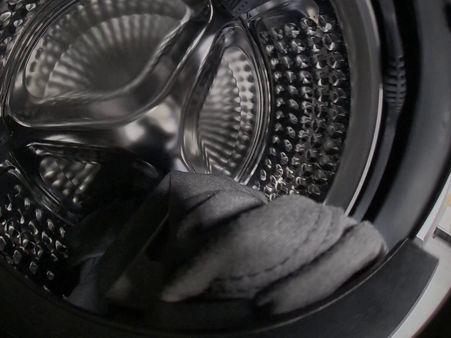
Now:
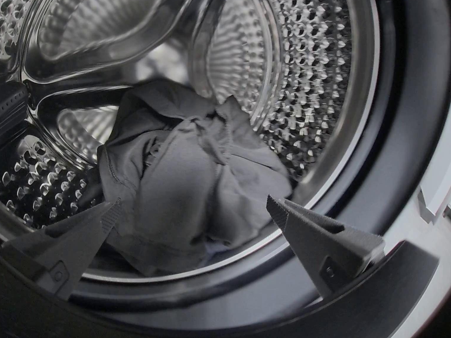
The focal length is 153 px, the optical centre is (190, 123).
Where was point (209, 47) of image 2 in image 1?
[202, 107]
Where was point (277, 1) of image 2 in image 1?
[274, 64]
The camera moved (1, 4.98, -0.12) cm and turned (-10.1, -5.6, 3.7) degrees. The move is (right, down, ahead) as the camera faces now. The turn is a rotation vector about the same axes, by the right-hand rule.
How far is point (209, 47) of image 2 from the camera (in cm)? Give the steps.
Match in image 1: (202, 107)
Lens distortion: too large to triangulate
Depth by eye ≈ 22.4 cm
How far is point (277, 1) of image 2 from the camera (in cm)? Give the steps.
Match in image 1: (274, 64)
Lens distortion: too large to triangulate
Depth by eye ≈ 18.3 cm
